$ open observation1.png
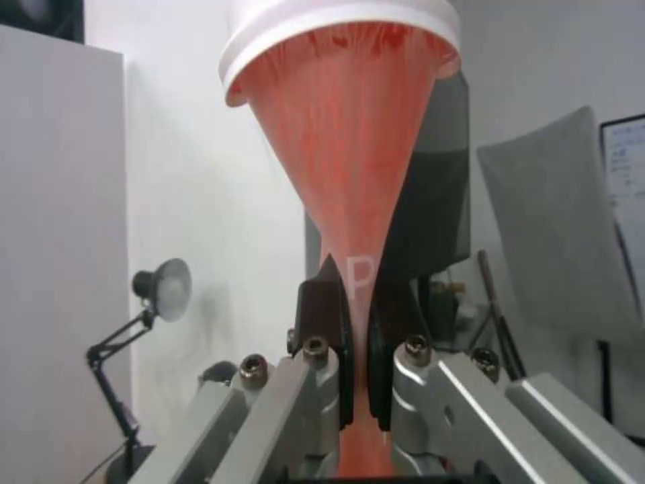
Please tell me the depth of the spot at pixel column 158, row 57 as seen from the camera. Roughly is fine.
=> ~45 in.
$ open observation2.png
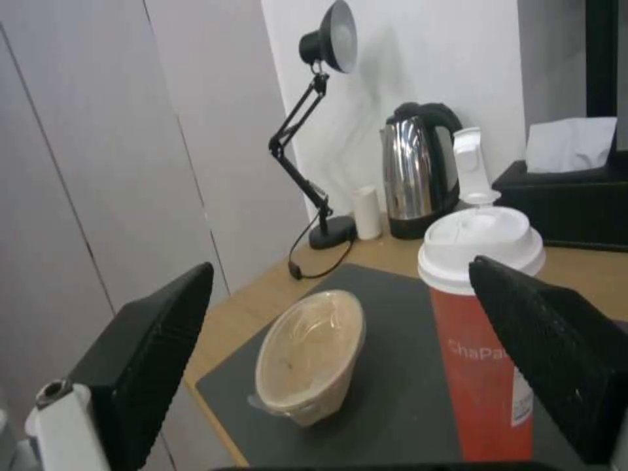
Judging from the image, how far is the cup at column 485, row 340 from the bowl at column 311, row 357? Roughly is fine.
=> ~12 in.
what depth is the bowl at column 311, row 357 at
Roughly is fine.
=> ~19 in.
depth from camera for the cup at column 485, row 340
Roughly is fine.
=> ~9 in.
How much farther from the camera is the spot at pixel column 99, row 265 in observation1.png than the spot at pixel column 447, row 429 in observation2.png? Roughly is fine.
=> 34 in.
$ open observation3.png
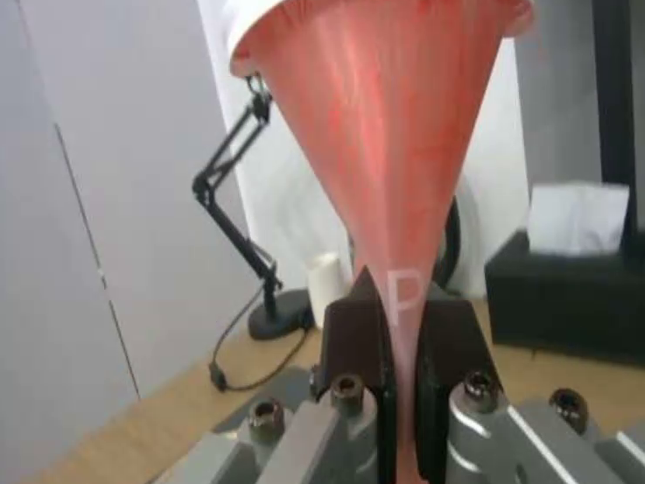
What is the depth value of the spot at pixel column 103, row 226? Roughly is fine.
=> ~46 in.
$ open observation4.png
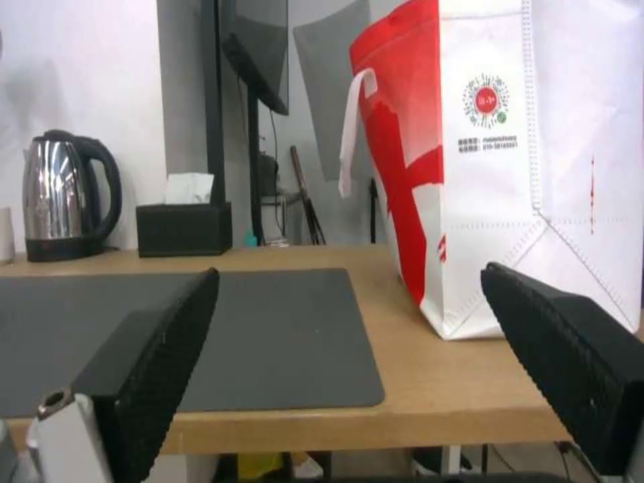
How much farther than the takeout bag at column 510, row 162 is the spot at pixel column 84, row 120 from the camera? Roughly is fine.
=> ~22 in.
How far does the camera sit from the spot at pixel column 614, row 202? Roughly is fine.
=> ~13 in.
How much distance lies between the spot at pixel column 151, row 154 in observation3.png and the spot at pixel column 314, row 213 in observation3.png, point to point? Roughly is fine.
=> ~19 in.
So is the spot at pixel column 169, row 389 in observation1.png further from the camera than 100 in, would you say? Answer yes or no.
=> No.
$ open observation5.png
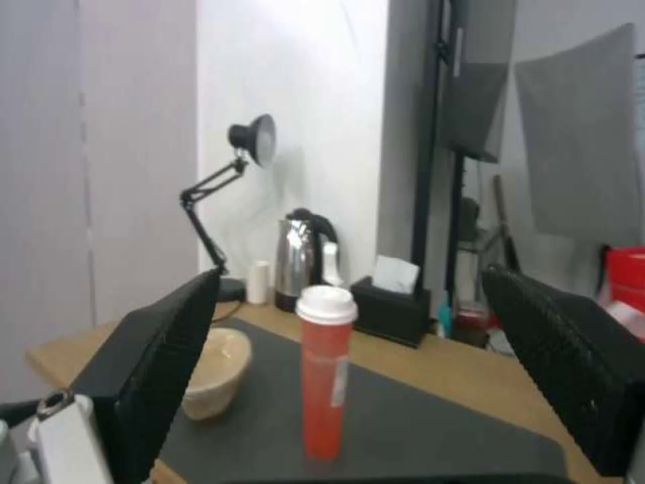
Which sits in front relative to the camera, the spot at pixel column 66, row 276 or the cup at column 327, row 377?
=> The cup at column 327, row 377.
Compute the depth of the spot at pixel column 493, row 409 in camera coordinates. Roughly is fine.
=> ~25 in.
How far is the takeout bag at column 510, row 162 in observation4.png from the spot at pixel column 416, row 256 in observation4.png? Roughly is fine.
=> ~5 in.
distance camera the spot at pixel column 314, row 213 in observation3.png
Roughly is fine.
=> ~42 in.
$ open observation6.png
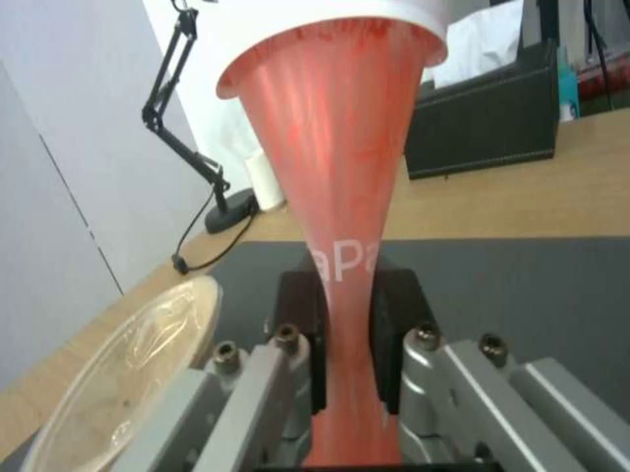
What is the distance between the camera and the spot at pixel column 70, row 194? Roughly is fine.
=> ~39 in.
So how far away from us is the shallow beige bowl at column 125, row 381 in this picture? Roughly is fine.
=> ~13 in.
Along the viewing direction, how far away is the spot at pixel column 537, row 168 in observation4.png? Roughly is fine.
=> ~13 in.
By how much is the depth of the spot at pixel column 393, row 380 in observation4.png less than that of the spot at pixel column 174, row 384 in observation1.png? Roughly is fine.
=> 34 in.
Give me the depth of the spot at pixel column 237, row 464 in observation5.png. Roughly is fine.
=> ~19 in.
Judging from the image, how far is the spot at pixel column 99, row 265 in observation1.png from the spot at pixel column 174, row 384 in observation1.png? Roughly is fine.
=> ~18 in.
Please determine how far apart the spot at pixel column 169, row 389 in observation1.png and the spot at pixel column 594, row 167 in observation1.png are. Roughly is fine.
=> ~63 in.
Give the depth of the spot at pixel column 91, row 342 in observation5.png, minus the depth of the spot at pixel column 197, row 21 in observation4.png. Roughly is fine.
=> -11 in.
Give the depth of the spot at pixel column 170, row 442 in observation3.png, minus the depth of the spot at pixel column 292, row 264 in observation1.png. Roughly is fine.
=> -7 in.
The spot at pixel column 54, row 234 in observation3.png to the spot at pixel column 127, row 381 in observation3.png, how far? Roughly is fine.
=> ~14 in.
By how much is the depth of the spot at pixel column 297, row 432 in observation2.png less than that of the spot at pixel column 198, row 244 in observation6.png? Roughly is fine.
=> 13 in.
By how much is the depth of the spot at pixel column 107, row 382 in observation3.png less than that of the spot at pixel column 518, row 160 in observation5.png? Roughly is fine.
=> 65 in.
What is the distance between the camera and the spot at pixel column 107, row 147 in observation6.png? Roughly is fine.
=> ~40 in.
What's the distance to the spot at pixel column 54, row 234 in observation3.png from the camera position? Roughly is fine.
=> ~44 in.
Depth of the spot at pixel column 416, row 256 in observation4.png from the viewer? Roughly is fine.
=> ~15 in.
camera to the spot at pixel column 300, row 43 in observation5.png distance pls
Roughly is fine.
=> ~43 in.
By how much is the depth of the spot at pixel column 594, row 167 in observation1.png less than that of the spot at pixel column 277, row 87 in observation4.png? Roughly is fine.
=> 12 in.
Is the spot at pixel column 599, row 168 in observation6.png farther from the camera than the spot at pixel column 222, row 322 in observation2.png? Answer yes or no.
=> No.
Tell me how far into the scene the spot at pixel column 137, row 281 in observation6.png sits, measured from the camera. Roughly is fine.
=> ~44 in.
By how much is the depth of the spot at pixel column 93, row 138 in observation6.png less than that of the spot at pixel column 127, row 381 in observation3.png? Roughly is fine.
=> 9 in.
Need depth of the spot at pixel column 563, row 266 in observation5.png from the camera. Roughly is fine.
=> ~112 in.
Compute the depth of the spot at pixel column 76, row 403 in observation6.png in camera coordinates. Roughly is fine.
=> ~12 in.
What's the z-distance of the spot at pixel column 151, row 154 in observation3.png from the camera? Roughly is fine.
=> ~48 in.
